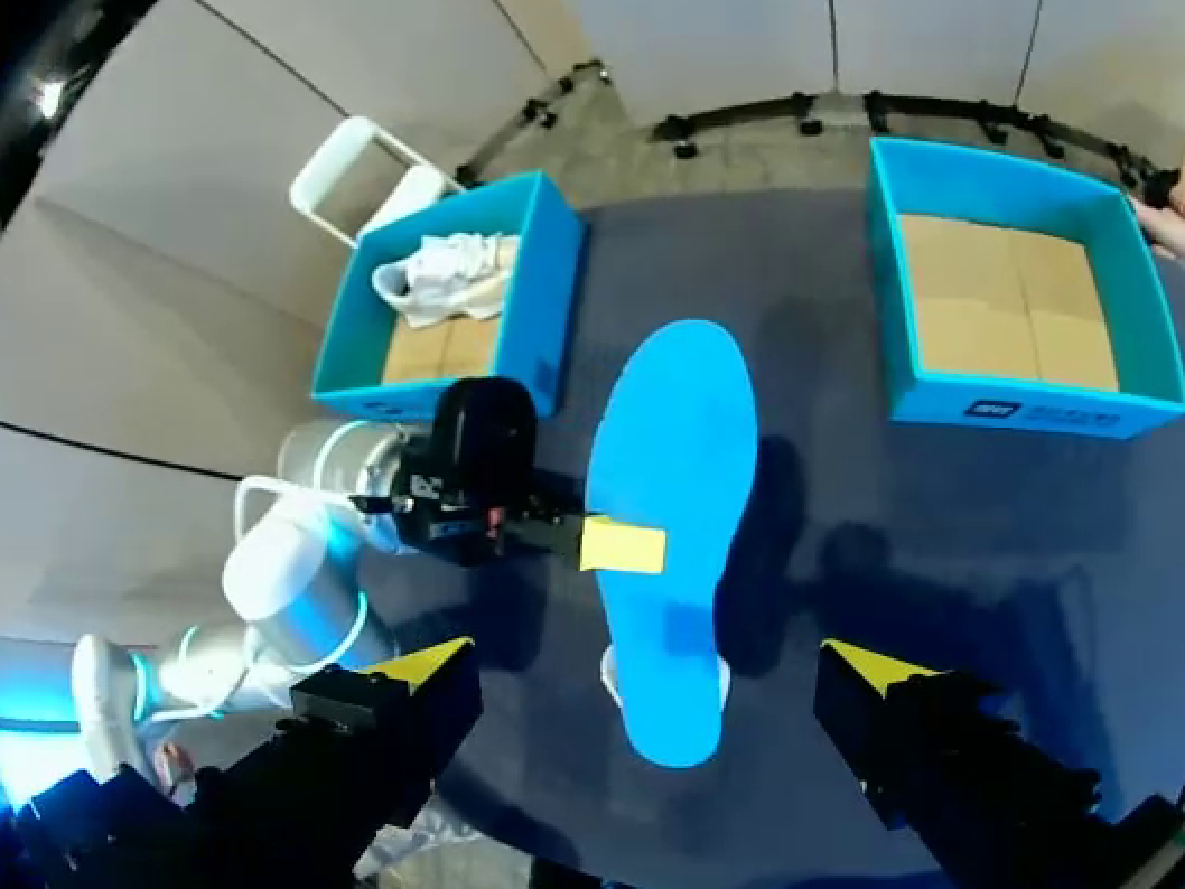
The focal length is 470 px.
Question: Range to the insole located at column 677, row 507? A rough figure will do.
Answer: ~23 centimeters.

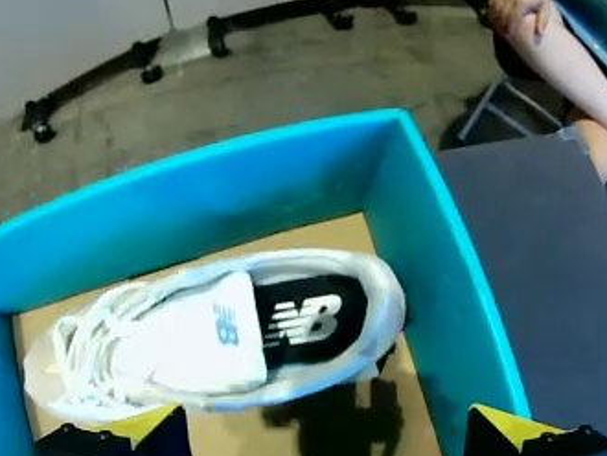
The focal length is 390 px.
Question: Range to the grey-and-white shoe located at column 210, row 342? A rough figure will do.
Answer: ~20 centimeters.

